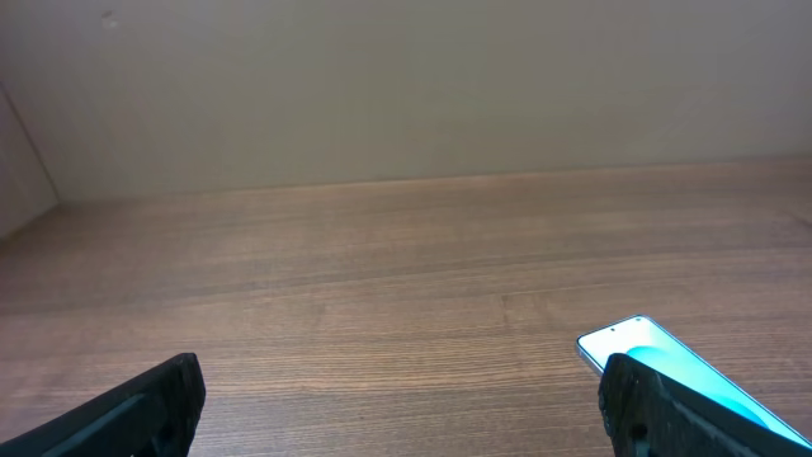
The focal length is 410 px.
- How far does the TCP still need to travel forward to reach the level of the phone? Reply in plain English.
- About 173 mm.
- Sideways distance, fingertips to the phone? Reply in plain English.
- From here, 175 mm to the right.
